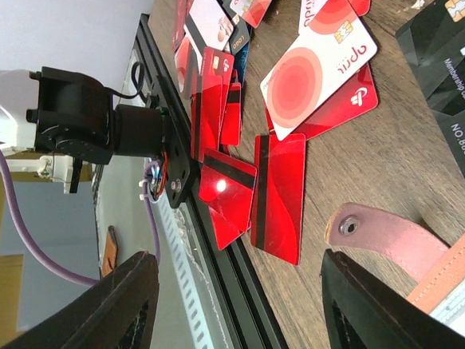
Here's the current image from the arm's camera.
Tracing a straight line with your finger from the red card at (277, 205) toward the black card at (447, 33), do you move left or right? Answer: right
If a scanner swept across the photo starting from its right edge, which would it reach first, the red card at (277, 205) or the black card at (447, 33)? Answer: the black card
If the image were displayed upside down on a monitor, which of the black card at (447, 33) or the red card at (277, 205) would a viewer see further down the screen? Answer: the black card
